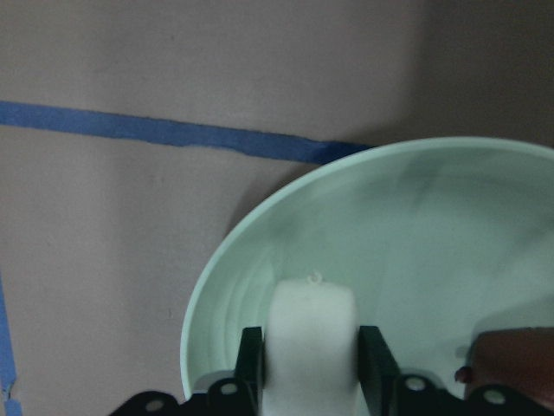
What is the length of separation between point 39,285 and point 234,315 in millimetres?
99

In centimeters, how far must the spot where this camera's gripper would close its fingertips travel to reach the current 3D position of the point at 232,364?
4.2

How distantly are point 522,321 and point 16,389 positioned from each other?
0.257 meters

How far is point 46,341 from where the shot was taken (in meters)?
0.204

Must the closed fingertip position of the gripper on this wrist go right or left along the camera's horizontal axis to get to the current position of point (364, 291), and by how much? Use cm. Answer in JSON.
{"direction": "right", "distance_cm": 2.4}

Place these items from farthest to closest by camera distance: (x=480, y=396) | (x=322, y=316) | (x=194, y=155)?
(x=194, y=155), (x=322, y=316), (x=480, y=396)

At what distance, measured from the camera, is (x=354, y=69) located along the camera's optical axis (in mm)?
146

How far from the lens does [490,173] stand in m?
0.138

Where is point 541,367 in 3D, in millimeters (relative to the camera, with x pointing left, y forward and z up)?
(-96, 146, -58)

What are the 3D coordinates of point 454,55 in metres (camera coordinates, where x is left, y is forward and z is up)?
(-0.062, 0.141, 0.054)

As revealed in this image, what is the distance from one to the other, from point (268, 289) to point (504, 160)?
3.94 inches

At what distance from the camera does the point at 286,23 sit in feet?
0.468

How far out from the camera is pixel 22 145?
169 millimetres

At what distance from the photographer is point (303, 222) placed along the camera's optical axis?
6.11 inches

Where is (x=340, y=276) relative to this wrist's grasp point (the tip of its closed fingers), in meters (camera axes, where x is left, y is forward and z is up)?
(-0.013, 0.007, 0.029)

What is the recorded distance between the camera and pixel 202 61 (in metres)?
0.150

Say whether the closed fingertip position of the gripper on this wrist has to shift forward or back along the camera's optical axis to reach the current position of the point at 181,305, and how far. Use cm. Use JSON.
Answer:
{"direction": "forward", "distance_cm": 2.9}

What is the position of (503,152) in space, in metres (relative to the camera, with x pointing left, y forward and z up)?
(-0.070, 0.126, 0.018)

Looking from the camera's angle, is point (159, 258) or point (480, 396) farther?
point (159, 258)

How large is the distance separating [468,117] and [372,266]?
68 millimetres

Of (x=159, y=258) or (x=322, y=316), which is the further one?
(x=159, y=258)

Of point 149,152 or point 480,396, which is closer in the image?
point 480,396

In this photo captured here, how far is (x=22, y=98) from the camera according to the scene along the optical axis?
0.530ft

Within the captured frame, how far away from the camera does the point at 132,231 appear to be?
0.178 meters

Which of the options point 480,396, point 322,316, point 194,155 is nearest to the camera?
point 480,396
